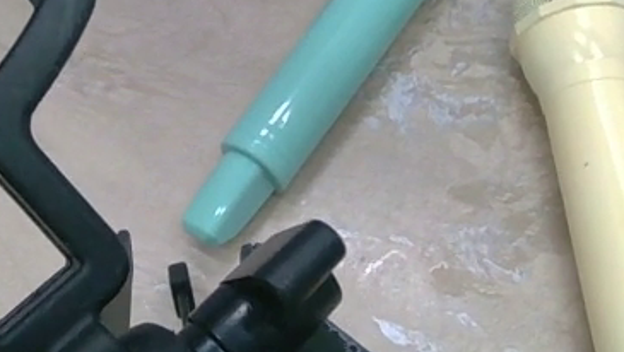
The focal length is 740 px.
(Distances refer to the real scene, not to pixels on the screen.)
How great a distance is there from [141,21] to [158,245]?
0.121 meters

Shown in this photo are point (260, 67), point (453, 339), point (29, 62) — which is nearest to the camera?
point (29, 62)

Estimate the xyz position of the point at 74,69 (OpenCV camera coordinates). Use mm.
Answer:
(-116, -52, 345)

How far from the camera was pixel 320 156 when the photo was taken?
1.034 feet

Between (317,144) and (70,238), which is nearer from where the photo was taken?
(70,238)

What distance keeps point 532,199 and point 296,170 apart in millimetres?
93

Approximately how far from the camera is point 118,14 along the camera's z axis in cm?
35.9

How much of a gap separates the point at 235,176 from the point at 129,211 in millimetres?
56

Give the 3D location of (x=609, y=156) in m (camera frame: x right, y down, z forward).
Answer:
(0.103, -0.007, 0.272)

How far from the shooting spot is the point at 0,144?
86mm

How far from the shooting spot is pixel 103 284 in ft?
0.295

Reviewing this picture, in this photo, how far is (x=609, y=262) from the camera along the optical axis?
0.258 metres

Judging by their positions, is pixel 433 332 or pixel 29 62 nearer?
pixel 29 62

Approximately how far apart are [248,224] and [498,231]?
0.319 feet

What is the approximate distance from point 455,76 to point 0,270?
212 mm

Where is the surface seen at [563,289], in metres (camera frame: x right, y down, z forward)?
(0.090, 0.041, 0.284)

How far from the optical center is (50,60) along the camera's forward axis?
0.294 feet

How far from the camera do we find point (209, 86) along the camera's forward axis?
1.100ft

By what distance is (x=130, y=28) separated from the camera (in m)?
0.354

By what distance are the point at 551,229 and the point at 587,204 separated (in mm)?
29

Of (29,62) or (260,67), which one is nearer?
(29,62)

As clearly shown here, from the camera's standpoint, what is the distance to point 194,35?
13.79 inches

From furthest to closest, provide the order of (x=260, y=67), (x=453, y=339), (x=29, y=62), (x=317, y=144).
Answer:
(x=260, y=67) > (x=317, y=144) > (x=453, y=339) > (x=29, y=62)
